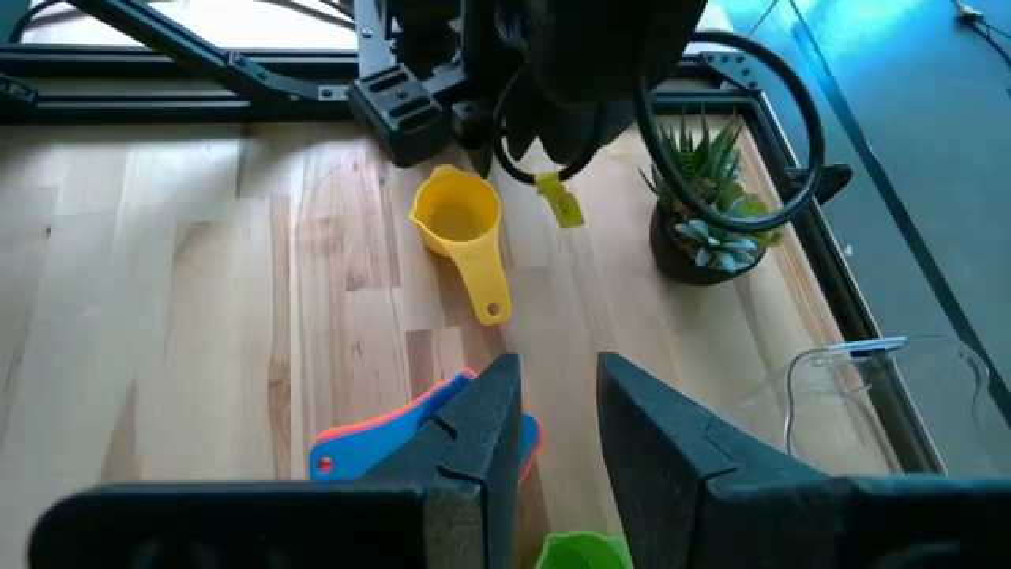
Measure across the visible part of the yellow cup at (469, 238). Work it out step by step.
Physical size ≈ 14.0 cm
Edge pixels: (434, 170), (510, 314)
Size in pixels = √((510 - 434)² + (314 - 170)²) = 163 px
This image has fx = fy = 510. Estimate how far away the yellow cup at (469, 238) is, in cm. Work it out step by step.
Depth = focal length × physical size / size in pixels = 510 × 14.0 / 163 = 43.8 cm
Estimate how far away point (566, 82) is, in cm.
18.8
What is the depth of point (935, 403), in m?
0.448
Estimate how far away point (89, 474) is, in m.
0.336
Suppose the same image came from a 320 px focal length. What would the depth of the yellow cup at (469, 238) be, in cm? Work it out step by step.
Depth = focal length × physical size / size in pixels = 320 × 14.0 / 163 = 27.5 cm
